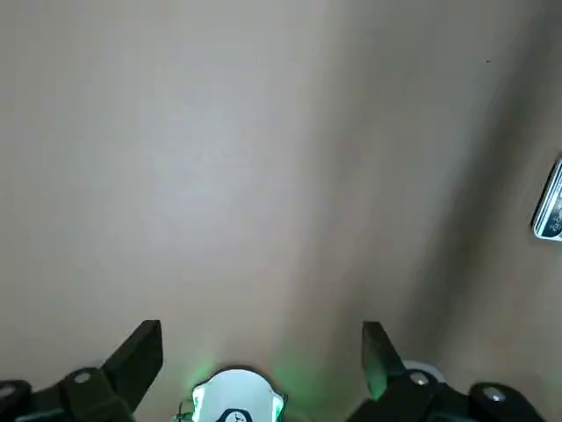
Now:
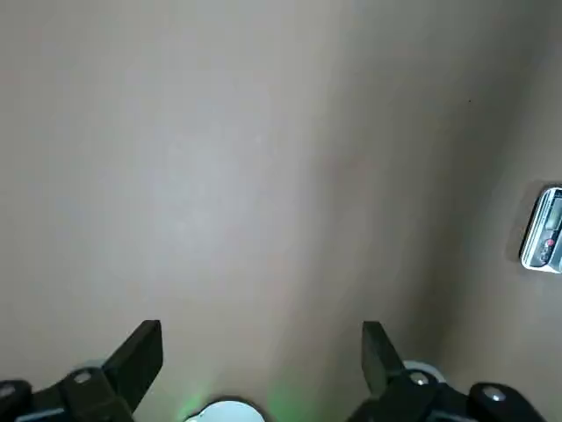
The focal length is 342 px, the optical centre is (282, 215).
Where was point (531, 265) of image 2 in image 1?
[543, 234]
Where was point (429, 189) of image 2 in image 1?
[441, 157]
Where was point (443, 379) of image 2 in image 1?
on the gripper
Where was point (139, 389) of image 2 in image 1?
on the gripper
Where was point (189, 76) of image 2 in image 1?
[189, 37]
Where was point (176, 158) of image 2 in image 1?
[178, 126]
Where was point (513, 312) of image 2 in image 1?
[521, 282]
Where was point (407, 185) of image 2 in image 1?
[418, 152]
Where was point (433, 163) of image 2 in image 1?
[446, 130]
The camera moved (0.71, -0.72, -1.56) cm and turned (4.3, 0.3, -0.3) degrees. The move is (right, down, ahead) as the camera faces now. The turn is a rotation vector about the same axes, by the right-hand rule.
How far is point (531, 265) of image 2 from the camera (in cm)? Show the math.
Match in image 1: (543, 234)
Lens distortion: small
Corrected for the turn = (543, 234) rotated by (-4.3, -0.3, 0.3) degrees = (542, 261)
Disparity in x = 542 - 531 = 11 px
Pixels from centre = 542 - 282 = 260 px
Depth = (focal length * move right - pixels from centre * move ahead) / disparity = (342 * 0.71 - 260 * (-1.56)) / 11 = (242.82 - (-405.6)) / 11 = 648.42 / 11 = 58.9 cm
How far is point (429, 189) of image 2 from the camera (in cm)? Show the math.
Match in image 1: (441, 157)
Lens distortion: small
Corrected for the turn = (441, 157) rotated by (-4.3, -0.3, 0.3) degrees = (438, 184)
Disparity in x = 438 - 429 = 9 px, too small to triangulate
Depth by eye: about 58.2 cm
